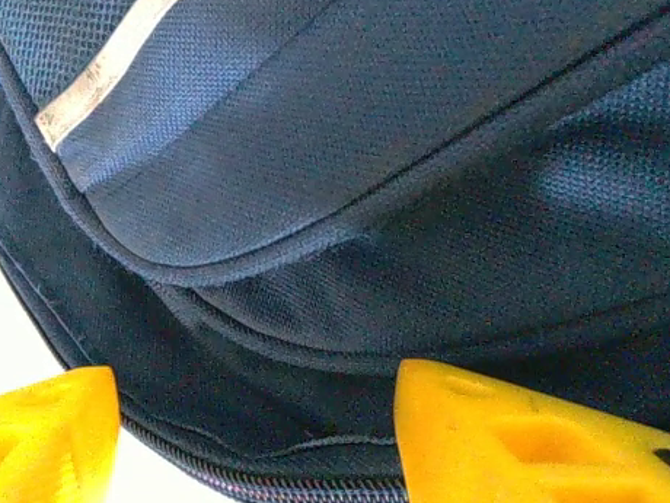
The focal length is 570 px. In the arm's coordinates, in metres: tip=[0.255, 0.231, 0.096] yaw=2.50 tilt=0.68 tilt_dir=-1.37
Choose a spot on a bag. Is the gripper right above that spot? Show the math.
Bag: pixel (302, 110)
Going straight down, the gripper lands at: (306, 360)
Error right in the image ~ 0.011 m
Error up in the image ~ 0.046 m
Image right, in the arm's axes = (cos(yaw), sin(yaw)) = (cos(2.50), sin(2.50)) = (-0.801, 0.598)
Image up, in the arm's axes = (-sin(yaw), cos(yaw)) = (-0.598, -0.801)
Move = error right * image right + error up * image up = 0.011 * (-0.801, 0.598) + 0.046 * (-0.598, -0.801) = (-0.036, -0.030) m
New position = tip + move = (0.255, 0.231) + (-0.036, -0.030) = (0.219, 0.201) m
Length of the move = sqrt((-0.036)**2 + (-0.030)**2) = 0.047 m
Lined up (within 0.02 m)? 0.047 >= 0.02, so no
